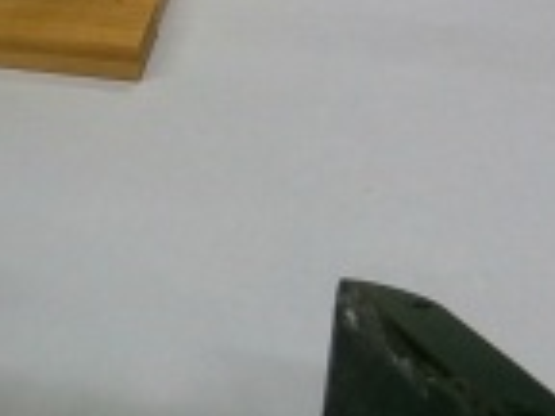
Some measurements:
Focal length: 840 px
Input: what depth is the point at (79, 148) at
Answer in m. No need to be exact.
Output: 0.18 metres
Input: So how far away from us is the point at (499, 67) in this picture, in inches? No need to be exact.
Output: 8 inches
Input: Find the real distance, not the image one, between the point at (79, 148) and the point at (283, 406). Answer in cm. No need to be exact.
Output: 7 centimetres
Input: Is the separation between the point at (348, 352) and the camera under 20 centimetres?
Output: yep
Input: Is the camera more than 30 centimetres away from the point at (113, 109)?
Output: nope
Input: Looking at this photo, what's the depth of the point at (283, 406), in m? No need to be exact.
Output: 0.14 metres
